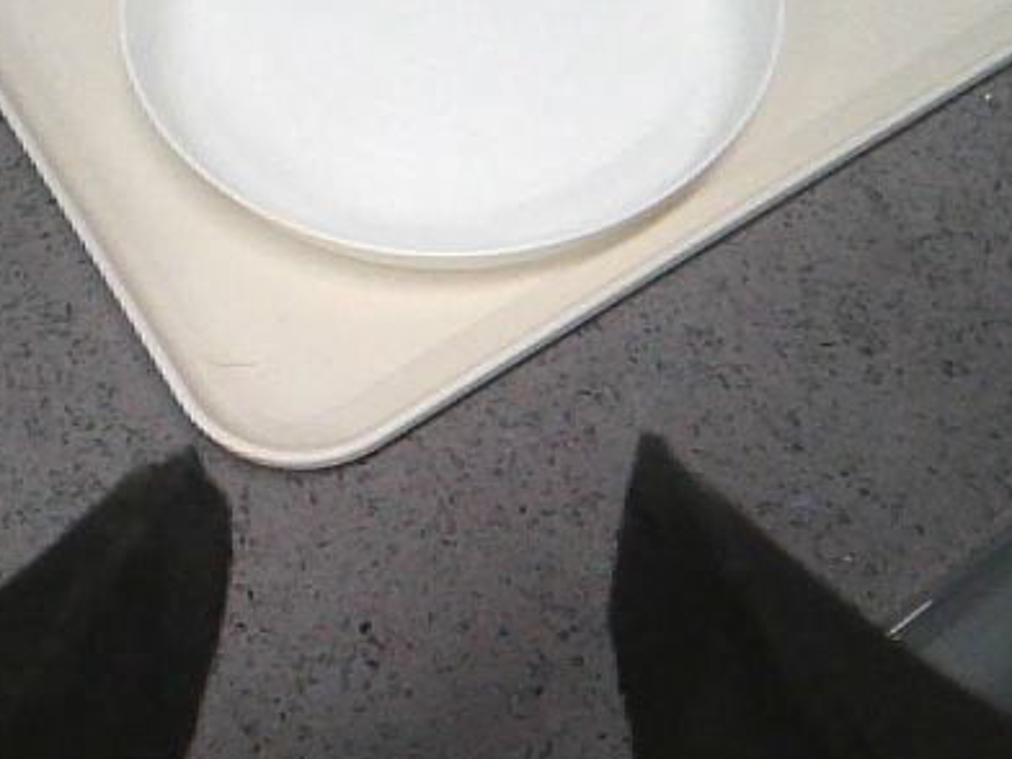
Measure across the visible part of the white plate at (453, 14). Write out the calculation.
True span ~ 18.1 cm
Edges: (122, 15), (780, 15)
Span in pixels = 780 - 122 = 658 px
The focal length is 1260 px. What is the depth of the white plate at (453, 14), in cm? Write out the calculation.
Distance = focal length * true span / span in pixels = 1260 * 18.1 / 658 = 34.7 cm
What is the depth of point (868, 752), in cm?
7.5
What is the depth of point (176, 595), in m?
0.11
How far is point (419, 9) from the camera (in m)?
0.37
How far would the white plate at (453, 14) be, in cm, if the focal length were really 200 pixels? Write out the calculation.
Distance = focal length * true span / span in pixels = 200 * 18.1 / 658 = 5.5 cm
